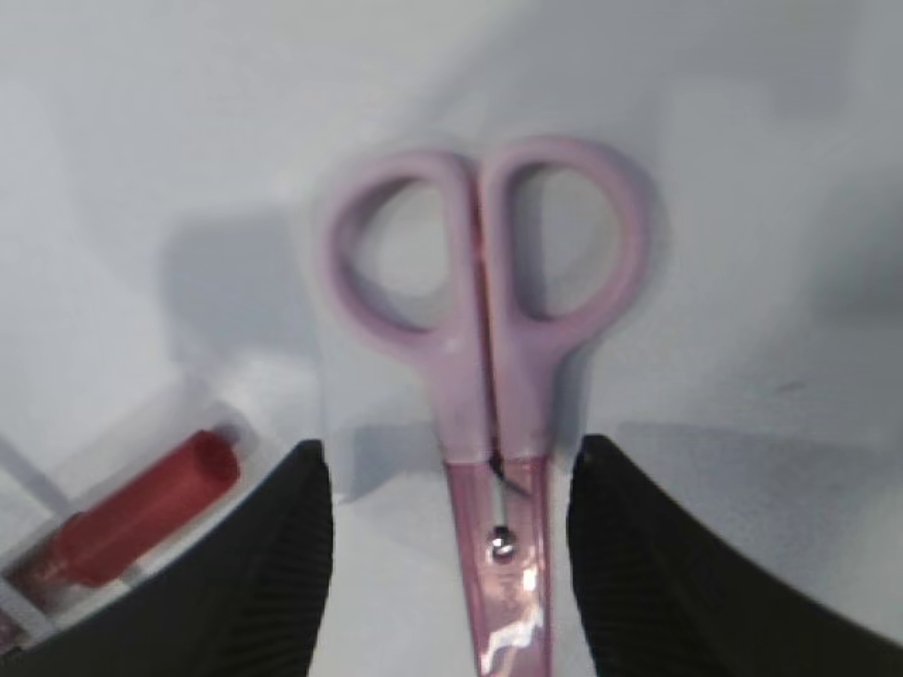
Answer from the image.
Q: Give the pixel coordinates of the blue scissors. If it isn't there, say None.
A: None
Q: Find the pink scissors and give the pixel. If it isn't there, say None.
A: (487, 367)
